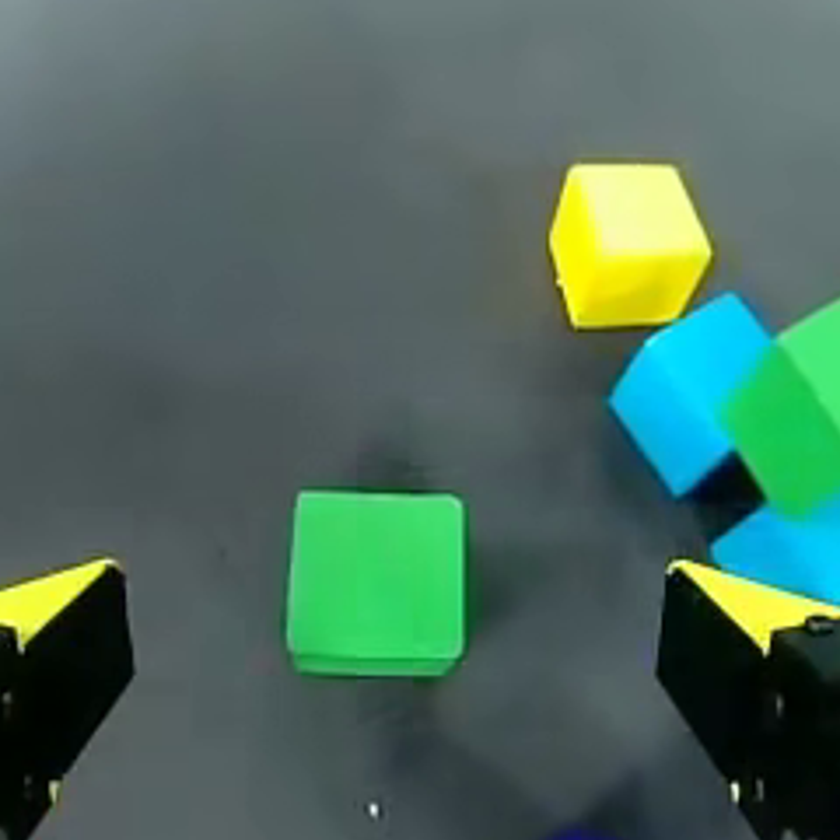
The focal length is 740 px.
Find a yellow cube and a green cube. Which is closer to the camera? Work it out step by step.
Yellow cube: at (628, 243), depth ≈ 16.6 cm
Green cube: at (379, 565), depth ≈ 12.0 cm
Compare the depths: 12.0 < 16.6
Answer: green cube
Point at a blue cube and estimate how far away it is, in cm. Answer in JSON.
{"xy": [684, 376], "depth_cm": 14.8}
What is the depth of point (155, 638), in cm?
13.5
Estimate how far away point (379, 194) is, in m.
0.21
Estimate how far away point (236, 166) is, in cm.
20.9
